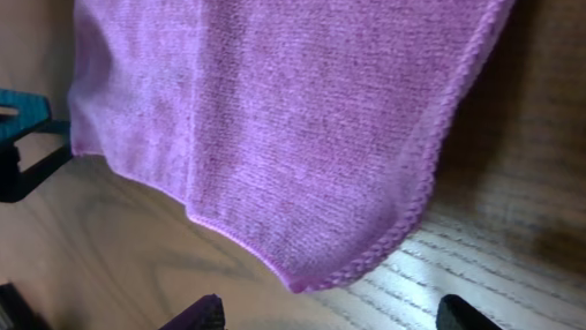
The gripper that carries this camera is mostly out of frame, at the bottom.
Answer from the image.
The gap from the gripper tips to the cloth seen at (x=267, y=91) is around 0.106 m.
